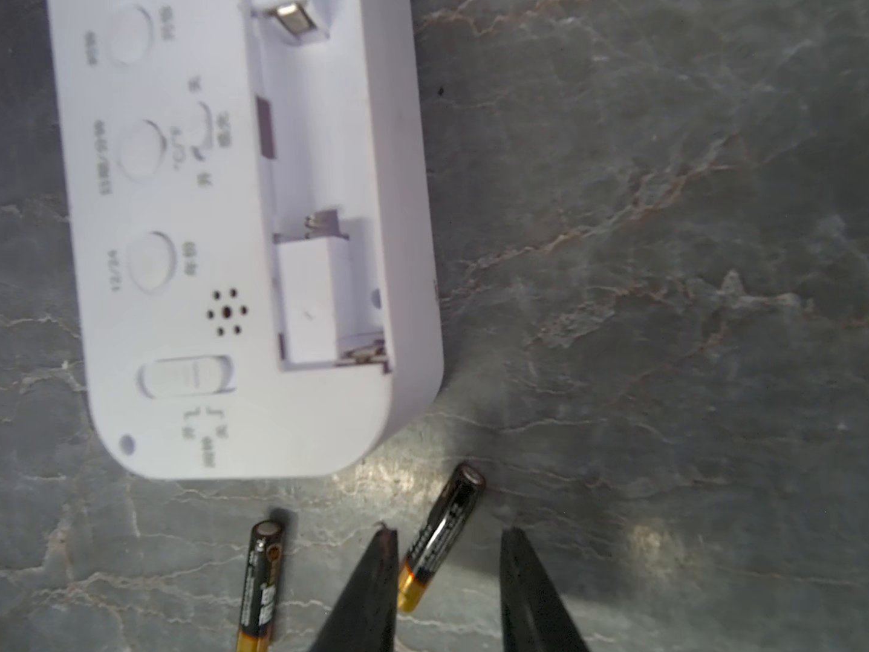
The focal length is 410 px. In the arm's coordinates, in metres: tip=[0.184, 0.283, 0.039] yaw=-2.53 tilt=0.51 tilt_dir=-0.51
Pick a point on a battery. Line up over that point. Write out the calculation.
Battery: pixel (456, 504)
Going straight down, the gripper lands at: (465, 512)
Error right in the image ≈ -0.003 m
Error up in the image ≈ 0.002 m
Image right, in the arm's axes = (cos(yaw), sin(yaw)) = (cos(-2.53), sin(-2.53)) = (-0.819, -0.574)
Image up, in the arm's axes = (-sin(yaw), cos(yaw)) = (0.574, -0.819)
Move = error right × image right + error up × image up = -0.003 × (-0.819, -0.574) + 0.002 × (0.574, -0.819) = (0.004, 0.000) m
Target = tip + move = (0.184, 0.283) + (0.004, 0.000) = (0.188, 0.283) m
Length of the move = √(0.004² + 0.000²) = 0.004 m
Lined up already (within 0.02 m)? 0.004 < 0.02, so yes
